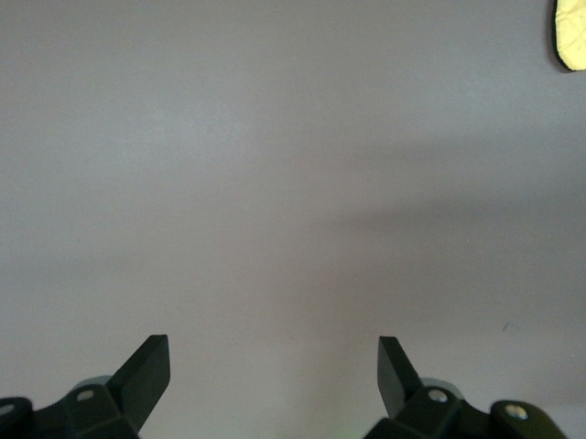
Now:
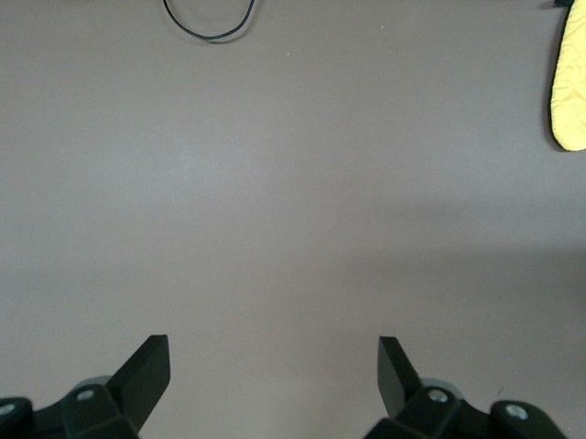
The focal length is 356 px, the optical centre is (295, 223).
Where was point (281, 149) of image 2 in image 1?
[262, 98]
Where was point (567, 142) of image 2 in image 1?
[573, 60]
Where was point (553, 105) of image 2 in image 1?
[558, 19]
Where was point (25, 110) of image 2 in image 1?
out of view
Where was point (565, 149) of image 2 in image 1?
[570, 69]
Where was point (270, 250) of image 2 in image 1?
[262, 209]
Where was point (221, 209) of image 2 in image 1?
[204, 171]
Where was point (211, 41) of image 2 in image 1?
out of view
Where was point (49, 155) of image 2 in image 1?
[7, 129]
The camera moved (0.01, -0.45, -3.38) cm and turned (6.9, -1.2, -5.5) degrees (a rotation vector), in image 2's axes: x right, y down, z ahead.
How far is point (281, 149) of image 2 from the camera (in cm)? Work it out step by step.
In image 1: (262, 98)
Lens distortion: small
Without the rotation = (262, 98) rotated by (-6.9, 1.2, 5.5) degrees = (280, 142)
Disparity in y = 142 - 149 = -7 px, too small to triangulate
Depth by eye ≈ 59.3 cm
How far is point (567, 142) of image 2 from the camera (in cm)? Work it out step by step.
In image 1: (573, 60)
Lens distortion: small
Without the rotation = (573, 60) rotated by (-6.9, 1.2, 5.5) degrees = (585, 134)
Disparity in x = 585 - 567 = 18 px
Pixels from centre = 585 - 295 = 290 px
Depth = (focal length · move right - pixels from centre · move ahead) / disparity = (356 · 0.01 - 290 · (-3.38)) / 18 = (3.56 - (-980.2)) / 18 = 983.76 / 18 = 54.7 cm
